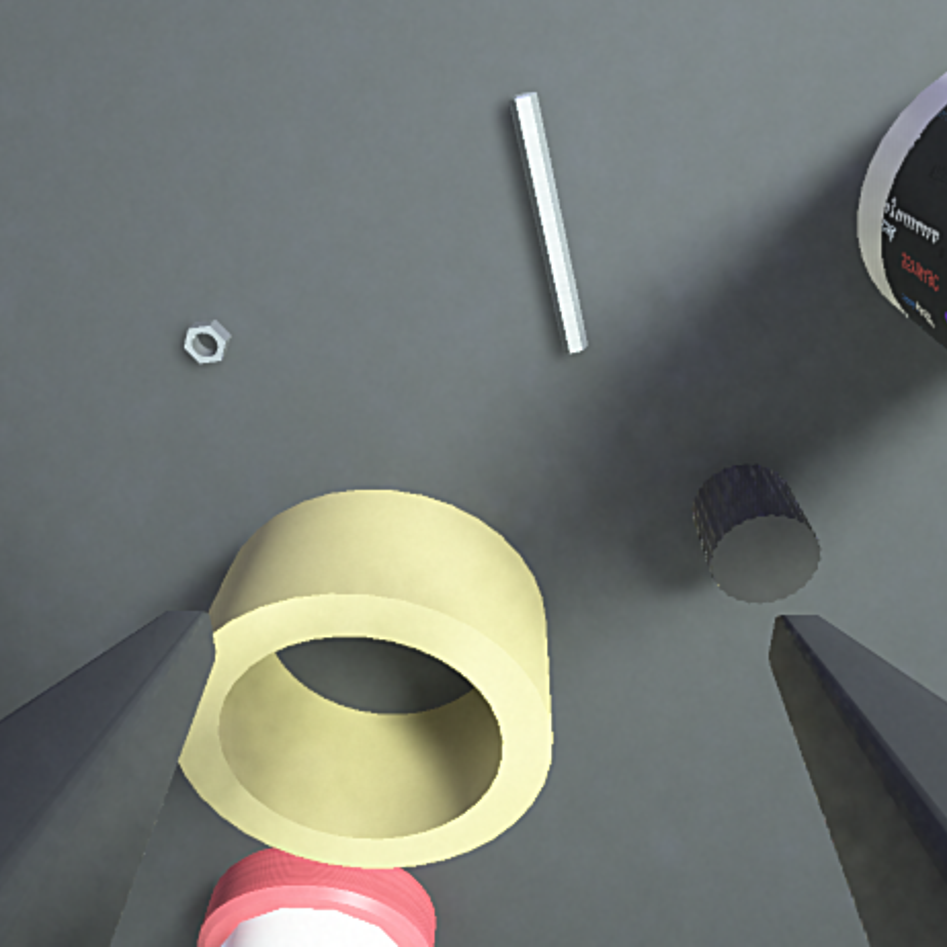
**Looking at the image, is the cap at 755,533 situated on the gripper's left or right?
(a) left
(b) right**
(b) right

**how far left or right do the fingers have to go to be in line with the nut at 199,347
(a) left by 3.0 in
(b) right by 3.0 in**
(a) left by 3.0 in

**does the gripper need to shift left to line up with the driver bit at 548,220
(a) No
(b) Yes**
(a) No

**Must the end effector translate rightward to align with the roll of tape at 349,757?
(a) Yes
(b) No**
(b) No

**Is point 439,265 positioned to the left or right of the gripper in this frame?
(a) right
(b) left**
(b) left

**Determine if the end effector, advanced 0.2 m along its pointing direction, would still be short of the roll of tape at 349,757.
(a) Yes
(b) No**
(b) No

